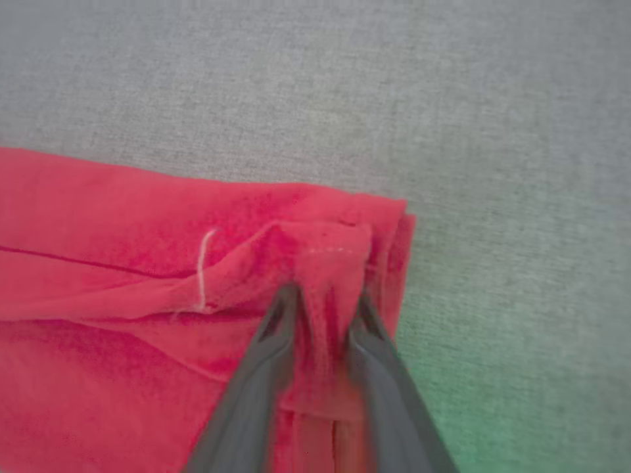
**Question:** Tell me the distance from the viewpoint to pixel x=522, y=43. Answer in mm.
**Answer:** 142 millimeters

**Question:** Pixel x=378, y=328 — depth (mm)?
**Answer:** 79 millimeters

**Question:** is pixel x=399, y=23 more distant from the lens than pixel x=102, y=380
Return a boolean.
**Answer:** true

**Question:** Does pixel x=229, y=405 or pixel x=163, y=124 sit farther from the camera?
**Answer:** pixel x=163, y=124

**Question:** please estimate depth for pixel x=160, y=324
Answer in mm.
**Answer:** 108 millimeters

